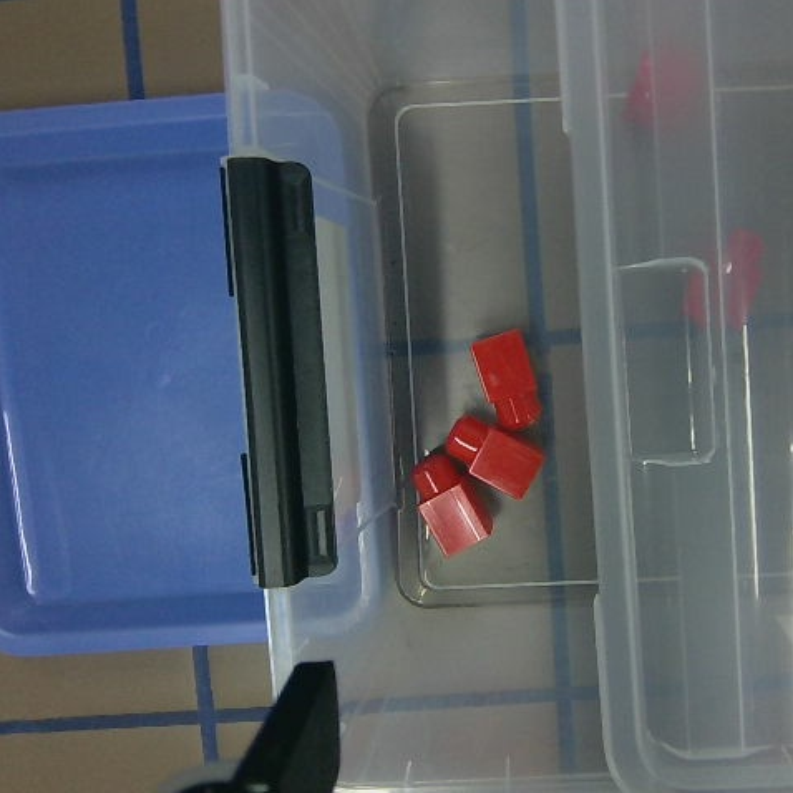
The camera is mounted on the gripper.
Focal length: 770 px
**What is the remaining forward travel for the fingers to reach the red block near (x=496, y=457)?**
The red block near (x=496, y=457) is 11.7 in ahead.

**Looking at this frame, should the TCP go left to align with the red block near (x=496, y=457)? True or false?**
true

